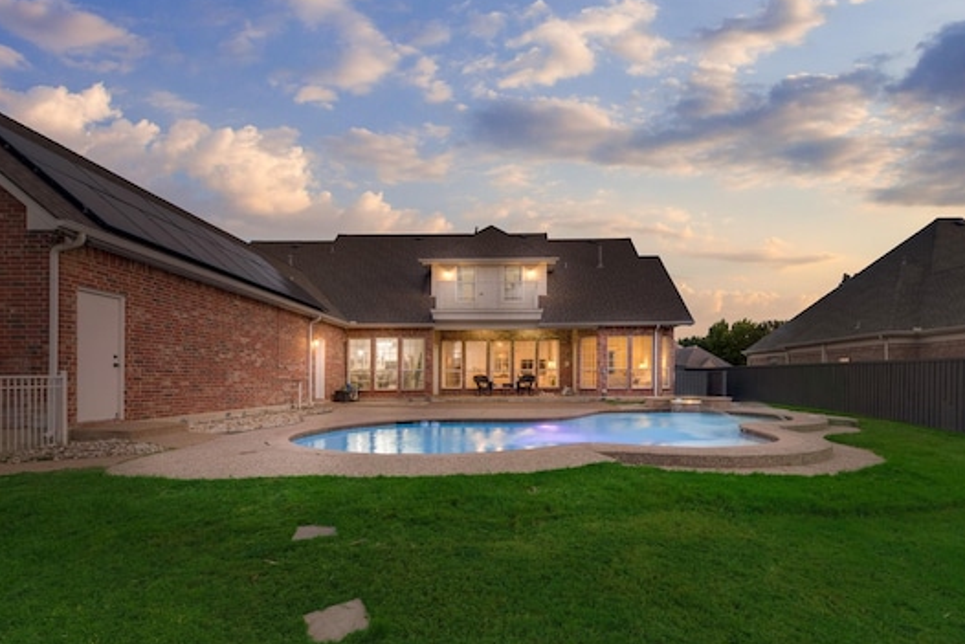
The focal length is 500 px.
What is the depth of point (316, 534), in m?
4.102
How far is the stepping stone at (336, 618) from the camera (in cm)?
283.6
